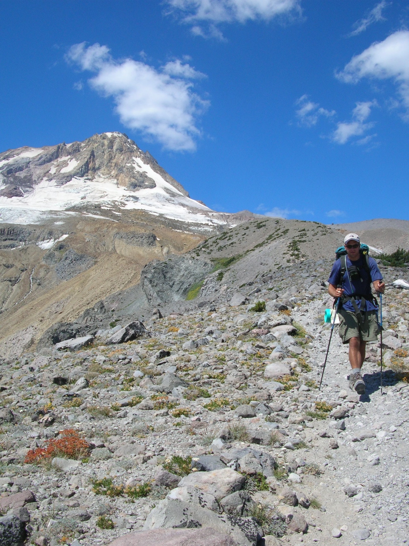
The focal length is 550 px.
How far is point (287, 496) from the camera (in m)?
3.42
